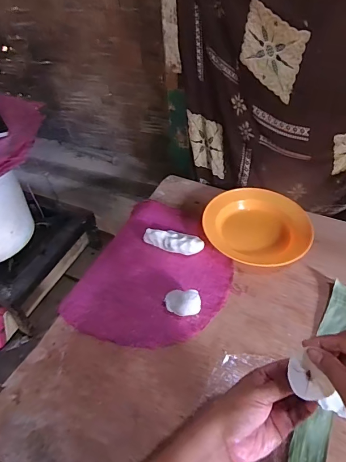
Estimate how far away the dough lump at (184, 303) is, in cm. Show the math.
Edge pixels: (163, 302), (201, 302)
Real span ≈ 6.6 cm
Apparent span = 201 - 163 = 38 px
Focal length ≈ 350 px
Distance = focal length × real span / apparent span = 350 × 6.6 / 38 = 60.8 cm
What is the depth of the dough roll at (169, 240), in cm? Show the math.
Edge pixels: (143, 234), (203, 249)
Real span ≈ 12.5 cm
Apparent span = √((203 - 143)² + (249 - 234)²) = 62 px
Distance = focal length × real span / apparent span = 350 × 12.5 / 62 = 70.6 cm
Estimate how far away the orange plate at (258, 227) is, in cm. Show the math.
Edge pixels: (202, 227), (313, 228)
Real span ≈ 23.5 cm
Apparent span = √((313 - 202)² + (228 - 227)²) = 111 px
Distance = focal length × real span / apparent span = 350 × 23.5 / 111 = 74.1 cm
